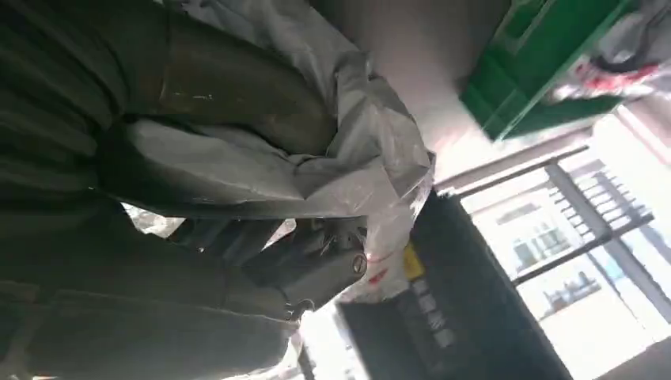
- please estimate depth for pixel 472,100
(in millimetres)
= 566
